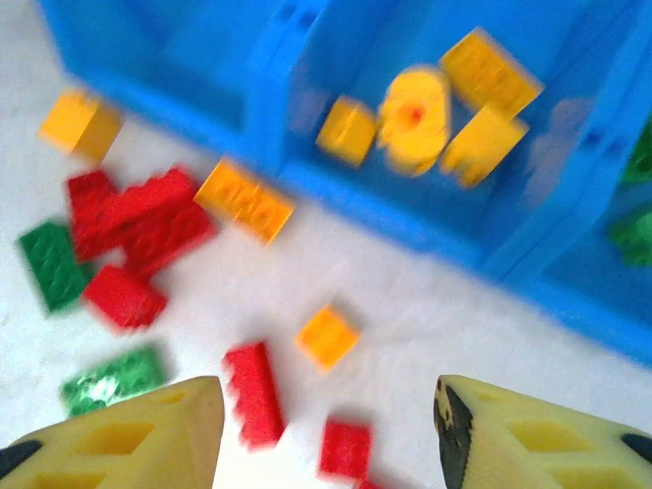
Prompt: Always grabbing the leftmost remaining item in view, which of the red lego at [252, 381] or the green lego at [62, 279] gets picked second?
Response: the red lego

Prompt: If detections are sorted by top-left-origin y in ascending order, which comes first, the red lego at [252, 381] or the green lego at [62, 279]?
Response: the green lego

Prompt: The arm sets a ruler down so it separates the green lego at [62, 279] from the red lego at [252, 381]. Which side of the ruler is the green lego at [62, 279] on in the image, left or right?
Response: left

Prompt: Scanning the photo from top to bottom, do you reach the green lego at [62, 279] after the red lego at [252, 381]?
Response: no

